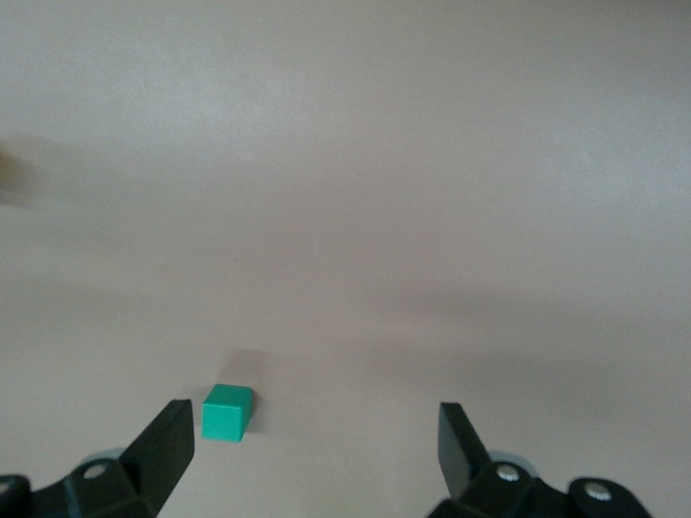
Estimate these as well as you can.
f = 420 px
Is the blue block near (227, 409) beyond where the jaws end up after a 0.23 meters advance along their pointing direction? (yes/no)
Yes

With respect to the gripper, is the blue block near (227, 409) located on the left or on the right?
Left

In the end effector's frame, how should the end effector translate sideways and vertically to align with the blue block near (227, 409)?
0.134 meters left, then 0.161 meters down

